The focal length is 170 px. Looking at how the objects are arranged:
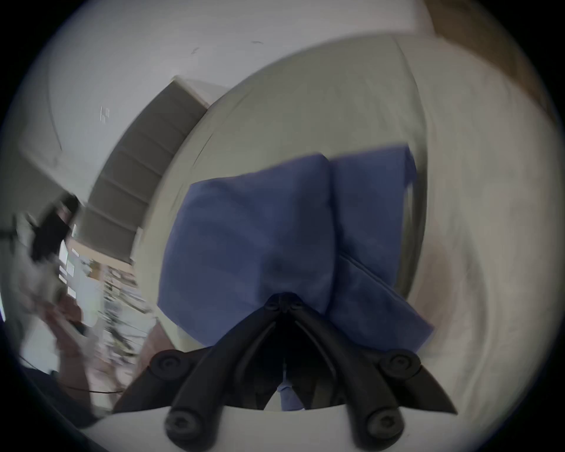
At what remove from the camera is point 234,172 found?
21.2cm

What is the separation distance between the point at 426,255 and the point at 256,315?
10.1cm

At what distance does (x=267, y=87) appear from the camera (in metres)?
0.316

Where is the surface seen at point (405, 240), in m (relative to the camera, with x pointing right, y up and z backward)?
(0.075, -0.009, -0.084)

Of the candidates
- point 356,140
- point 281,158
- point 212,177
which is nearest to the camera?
point 356,140

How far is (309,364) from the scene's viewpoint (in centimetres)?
6.5

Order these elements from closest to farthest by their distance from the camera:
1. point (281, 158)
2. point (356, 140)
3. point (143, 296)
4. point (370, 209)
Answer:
point (370, 209) < point (356, 140) < point (281, 158) < point (143, 296)

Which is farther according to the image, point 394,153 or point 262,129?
point 262,129

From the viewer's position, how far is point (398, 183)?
0.283ft

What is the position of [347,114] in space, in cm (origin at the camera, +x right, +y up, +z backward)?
(7.0, 12.1, -14.6)

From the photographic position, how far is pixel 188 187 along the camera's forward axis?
31.0cm

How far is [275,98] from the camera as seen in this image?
0.255 metres

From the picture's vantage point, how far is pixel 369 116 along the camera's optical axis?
0.425 ft

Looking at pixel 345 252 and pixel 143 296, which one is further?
pixel 143 296

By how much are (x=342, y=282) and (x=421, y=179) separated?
0.298ft

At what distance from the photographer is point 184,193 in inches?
12.13

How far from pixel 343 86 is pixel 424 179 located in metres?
0.184

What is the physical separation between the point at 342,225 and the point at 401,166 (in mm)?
57

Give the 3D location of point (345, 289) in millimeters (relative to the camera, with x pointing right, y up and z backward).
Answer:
(38, -38, -91)

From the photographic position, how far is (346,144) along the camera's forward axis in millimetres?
132

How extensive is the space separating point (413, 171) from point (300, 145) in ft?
0.372

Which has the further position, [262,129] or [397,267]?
[262,129]

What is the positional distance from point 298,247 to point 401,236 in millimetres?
65
